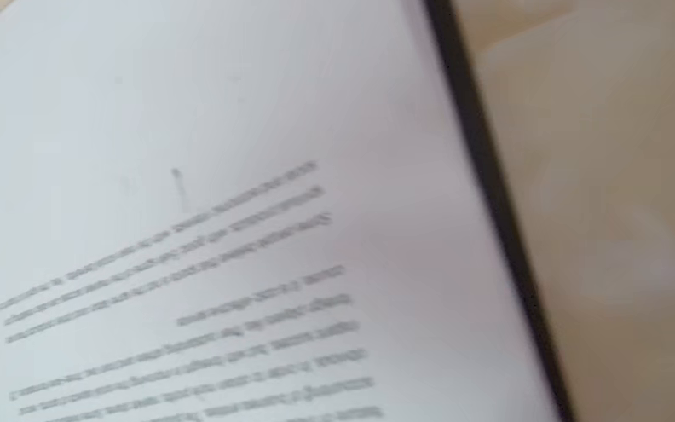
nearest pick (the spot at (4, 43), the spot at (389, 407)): the spot at (389, 407)
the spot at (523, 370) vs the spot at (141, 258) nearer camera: the spot at (523, 370)
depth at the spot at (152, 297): 167 millimeters
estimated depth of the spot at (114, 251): 174 millimeters
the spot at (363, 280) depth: 150 millimeters
